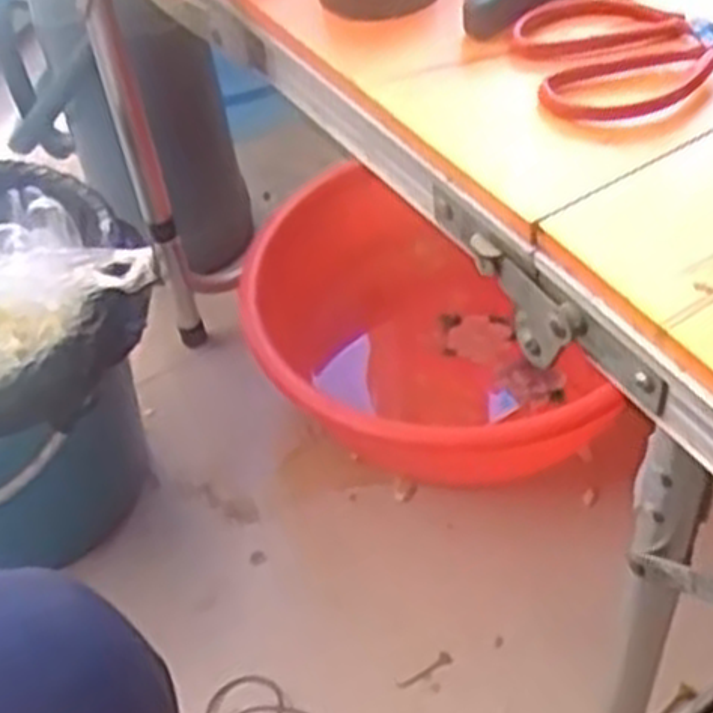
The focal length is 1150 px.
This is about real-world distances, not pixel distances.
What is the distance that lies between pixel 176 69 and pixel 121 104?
9.6cm

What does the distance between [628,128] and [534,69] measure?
2.12 inches

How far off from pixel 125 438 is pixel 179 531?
0.093 metres

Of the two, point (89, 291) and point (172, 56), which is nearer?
point (89, 291)

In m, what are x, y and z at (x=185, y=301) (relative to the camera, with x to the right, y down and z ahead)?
(-0.163, -0.052, 1.102)

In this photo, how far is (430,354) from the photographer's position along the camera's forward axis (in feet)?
3.483

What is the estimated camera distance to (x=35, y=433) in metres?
0.824

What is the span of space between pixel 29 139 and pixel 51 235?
0.170 m

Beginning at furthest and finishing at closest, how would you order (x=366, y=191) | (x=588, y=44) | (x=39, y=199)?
(x=366, y=191)
(x=39, y=199)
(x=588, y=44)

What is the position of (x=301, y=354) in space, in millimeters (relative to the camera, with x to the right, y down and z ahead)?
(-57, -2, 1193)

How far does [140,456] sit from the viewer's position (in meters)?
1.022

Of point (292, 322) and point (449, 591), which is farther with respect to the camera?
point (292, 322)

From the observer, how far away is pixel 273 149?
1.255m

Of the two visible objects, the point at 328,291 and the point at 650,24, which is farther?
the point at 328,291

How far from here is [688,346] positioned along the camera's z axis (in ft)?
1.161

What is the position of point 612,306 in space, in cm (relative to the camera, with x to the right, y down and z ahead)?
(8.5, -1.7, 38.0)

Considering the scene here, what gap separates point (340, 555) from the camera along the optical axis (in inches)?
38.44

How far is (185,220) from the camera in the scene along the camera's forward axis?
111.6cm

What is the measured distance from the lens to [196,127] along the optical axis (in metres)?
1.060

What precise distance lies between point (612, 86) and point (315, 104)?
141mm

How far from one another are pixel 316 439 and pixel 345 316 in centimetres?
19.2

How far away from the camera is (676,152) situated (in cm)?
41.6

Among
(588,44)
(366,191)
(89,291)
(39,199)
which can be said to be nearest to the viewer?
(588,44)
